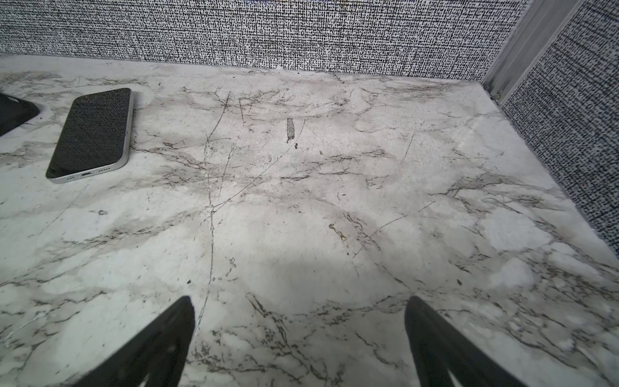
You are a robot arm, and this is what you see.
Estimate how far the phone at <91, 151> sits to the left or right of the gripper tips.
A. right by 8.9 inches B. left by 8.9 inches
B
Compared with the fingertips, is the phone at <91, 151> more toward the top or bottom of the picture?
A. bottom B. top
B
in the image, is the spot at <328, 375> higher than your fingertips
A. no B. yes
A
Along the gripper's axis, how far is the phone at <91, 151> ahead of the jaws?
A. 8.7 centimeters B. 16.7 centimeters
B
